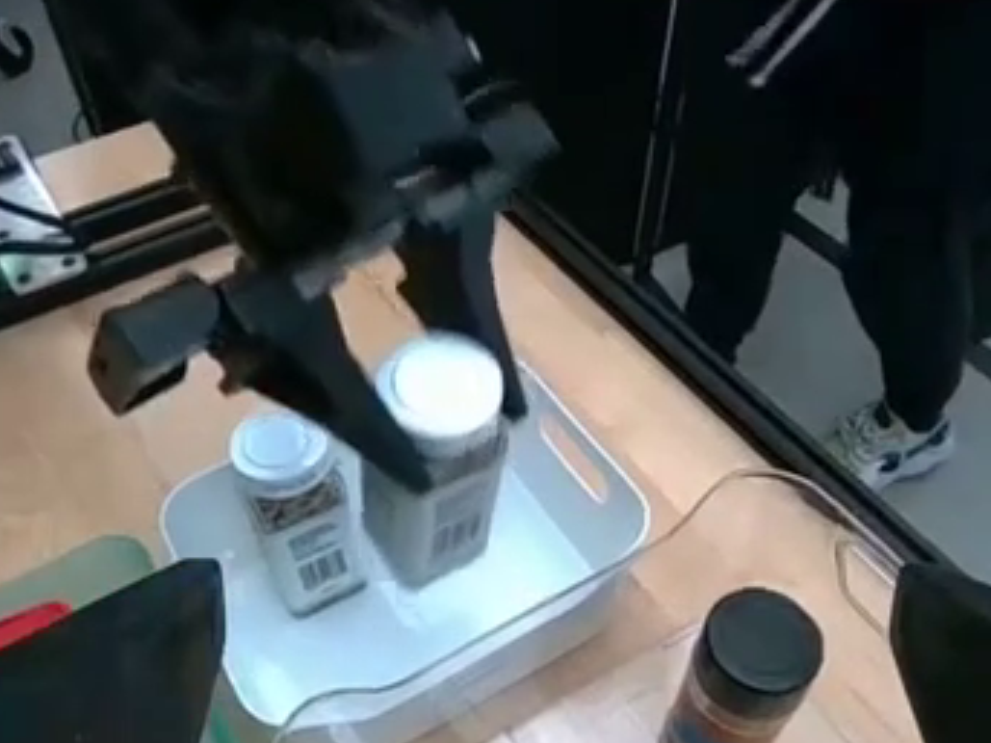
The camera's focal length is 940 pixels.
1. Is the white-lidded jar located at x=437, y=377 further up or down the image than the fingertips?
up
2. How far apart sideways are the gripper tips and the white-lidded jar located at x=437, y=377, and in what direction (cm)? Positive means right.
-2.2
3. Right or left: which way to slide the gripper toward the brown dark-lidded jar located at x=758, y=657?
right
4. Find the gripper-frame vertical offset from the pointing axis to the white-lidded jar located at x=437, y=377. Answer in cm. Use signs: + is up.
-4.0
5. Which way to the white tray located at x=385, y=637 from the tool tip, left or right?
left
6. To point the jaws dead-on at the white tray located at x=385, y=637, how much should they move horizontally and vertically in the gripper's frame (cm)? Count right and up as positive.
-5.4, -20.5
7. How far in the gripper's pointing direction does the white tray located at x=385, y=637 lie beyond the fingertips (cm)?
30.9
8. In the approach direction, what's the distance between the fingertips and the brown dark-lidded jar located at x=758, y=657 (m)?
0.201
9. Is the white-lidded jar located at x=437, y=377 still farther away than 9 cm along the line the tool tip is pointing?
yep
